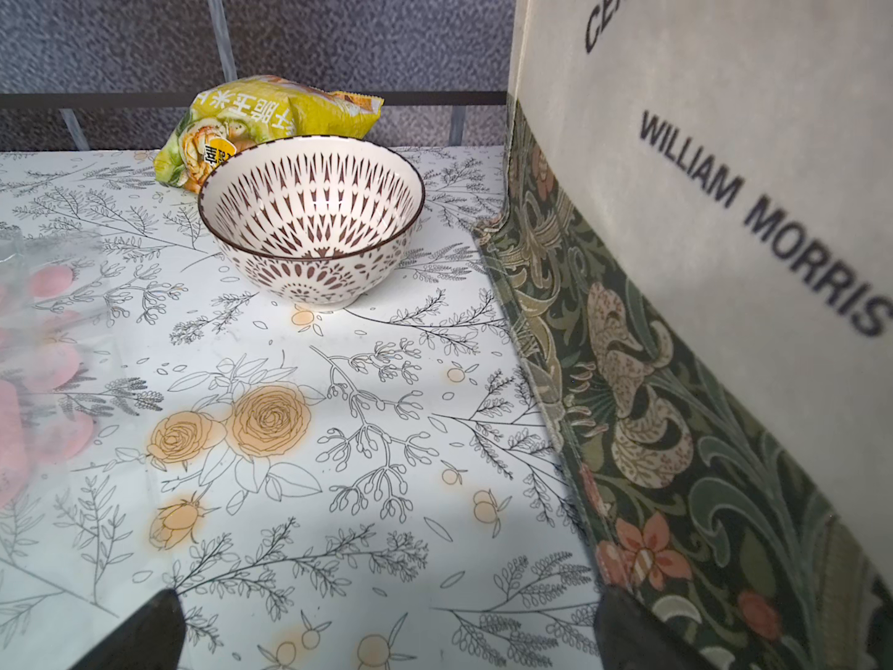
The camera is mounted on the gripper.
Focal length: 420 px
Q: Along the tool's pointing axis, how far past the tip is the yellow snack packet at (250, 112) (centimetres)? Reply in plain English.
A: In the gripper's forward direction, the gap from the tips to the yellow snack packet at (250, 112) measures 27.1 cm.
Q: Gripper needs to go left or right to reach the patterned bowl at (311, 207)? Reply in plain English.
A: Aligning the TCP with the patterned bowl at (311, 207) requires a shift to the left.
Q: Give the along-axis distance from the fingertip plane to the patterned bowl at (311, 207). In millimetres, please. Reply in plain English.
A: The approach depth from the fingertips to the patterned bowl at (311, 207) is about 218 mm.
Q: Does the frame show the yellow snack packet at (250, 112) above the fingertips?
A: Yes.
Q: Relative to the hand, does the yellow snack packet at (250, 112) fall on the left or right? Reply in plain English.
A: The lateral correction needed for the yellow snack packet at (250, 112) is to the left.
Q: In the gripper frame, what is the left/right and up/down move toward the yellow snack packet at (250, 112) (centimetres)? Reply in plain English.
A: In the end effector's frame, pointing the fingers straight at the yellow snack packet at (250, 112) calls for a shift of 9.7 cm to the left and 11.1 cm up.
